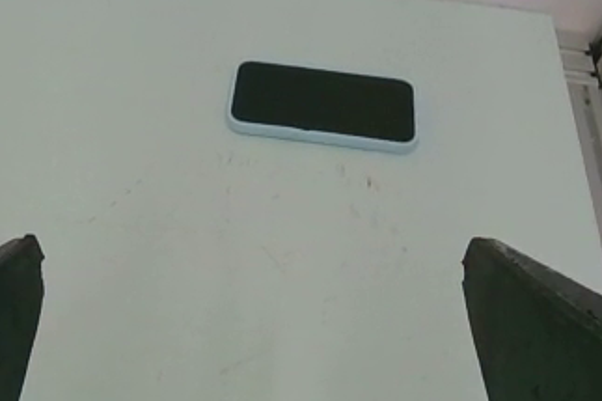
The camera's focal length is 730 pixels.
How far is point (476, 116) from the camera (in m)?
0.59
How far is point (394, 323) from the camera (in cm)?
47.3
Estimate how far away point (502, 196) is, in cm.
54.4
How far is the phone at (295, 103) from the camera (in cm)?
57.8
